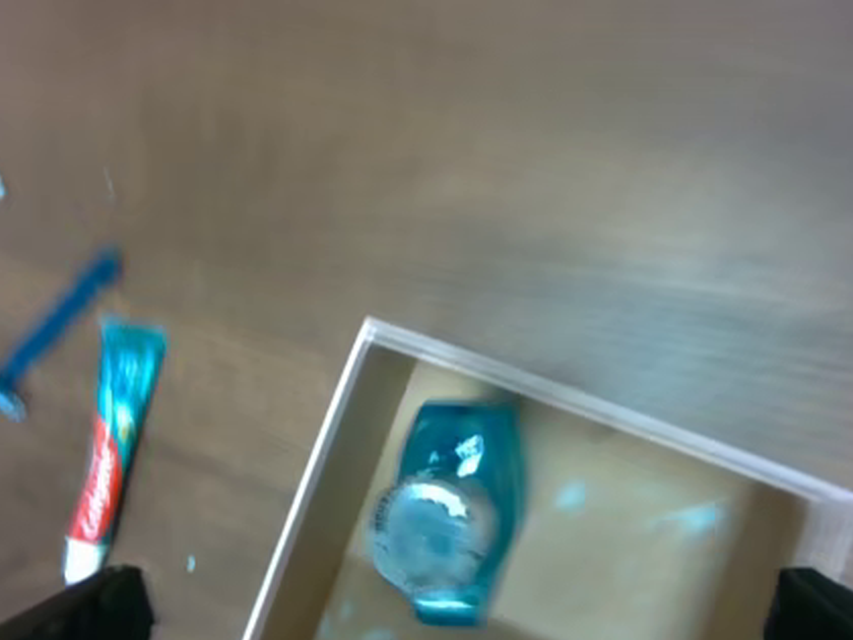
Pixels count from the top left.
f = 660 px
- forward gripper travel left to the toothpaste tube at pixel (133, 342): 27 centimetres
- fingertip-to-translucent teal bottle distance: 8 centimetres
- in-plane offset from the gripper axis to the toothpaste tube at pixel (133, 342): 18 centimetres to the left, then 7 centimetres down
